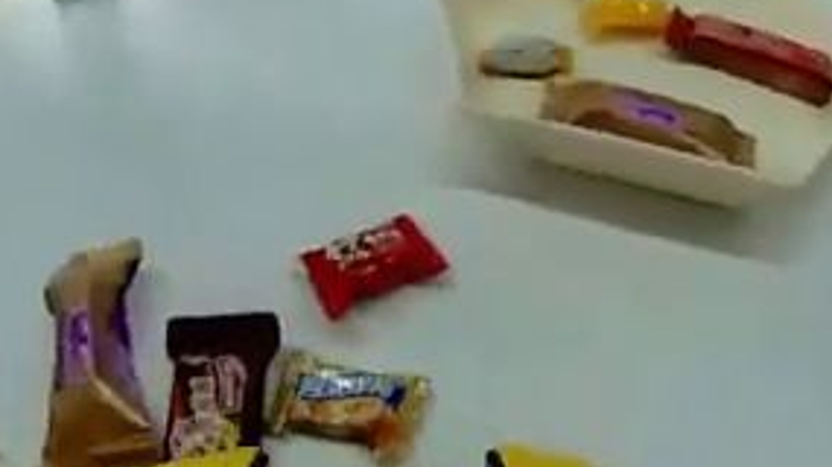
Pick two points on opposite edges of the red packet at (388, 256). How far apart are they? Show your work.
True size ≈ 4.0 cm
Endpoints: (314, 287), (430, 240)
Size in pixels = sqrt((430 - 314)^2 + (287 - 240)^2) = 125 px
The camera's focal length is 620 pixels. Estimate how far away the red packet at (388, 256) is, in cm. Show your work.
Depth = focal length * true size / size in pixels = 620 * 4.0 / 125 = 19.8 cm
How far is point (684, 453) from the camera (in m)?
0.138
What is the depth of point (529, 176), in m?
0.223
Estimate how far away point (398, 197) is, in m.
0.225
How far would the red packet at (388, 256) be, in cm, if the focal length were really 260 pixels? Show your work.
Depth = focal length * true size / size in pixels = 260 * 4.0 / 125 = 8.3 cm
